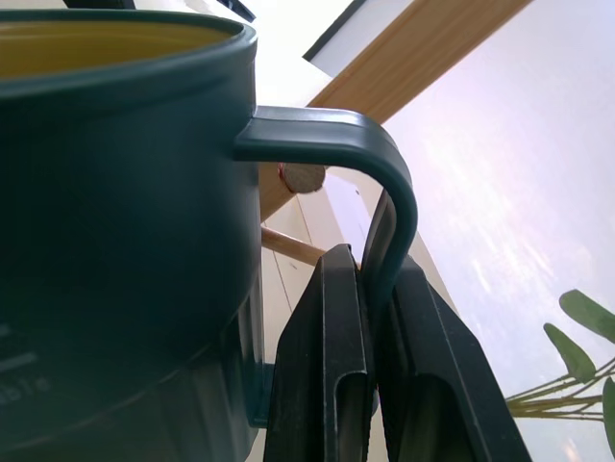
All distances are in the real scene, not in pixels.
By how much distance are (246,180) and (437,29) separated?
89mm

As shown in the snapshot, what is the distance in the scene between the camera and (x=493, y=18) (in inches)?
4.55

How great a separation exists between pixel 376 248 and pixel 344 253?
0.044 ft

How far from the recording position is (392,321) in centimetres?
6.7

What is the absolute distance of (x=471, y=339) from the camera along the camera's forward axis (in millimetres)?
63

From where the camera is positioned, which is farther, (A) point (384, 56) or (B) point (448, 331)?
(A) point (384, 56)

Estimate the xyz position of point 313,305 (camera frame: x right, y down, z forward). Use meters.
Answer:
(0.002, 0.014, 0.071)

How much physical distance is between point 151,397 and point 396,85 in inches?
4.70

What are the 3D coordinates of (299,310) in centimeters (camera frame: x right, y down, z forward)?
(-0.1, 1.5, 7.1)

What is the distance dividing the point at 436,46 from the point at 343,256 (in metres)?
0.09

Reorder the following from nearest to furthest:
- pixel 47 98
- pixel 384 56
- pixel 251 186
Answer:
pixel 47 98
pixel 251 186
pixel 384 56

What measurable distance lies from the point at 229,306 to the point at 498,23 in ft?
0.38

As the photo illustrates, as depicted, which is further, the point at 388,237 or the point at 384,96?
the point at 384,96

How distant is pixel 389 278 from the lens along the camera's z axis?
0.07 metres

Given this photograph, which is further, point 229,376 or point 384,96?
point 384,96

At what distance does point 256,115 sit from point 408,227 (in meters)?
0.03

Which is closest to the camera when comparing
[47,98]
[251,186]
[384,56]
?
[47,98]

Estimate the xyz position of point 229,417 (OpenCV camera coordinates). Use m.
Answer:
(-0.018, 0.047, 0.095)

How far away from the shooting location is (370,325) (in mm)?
72

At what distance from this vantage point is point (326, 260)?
0.262 ft

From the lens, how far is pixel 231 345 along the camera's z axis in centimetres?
8.4

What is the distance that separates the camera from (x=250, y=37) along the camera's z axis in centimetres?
6.7

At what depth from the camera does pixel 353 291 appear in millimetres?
71
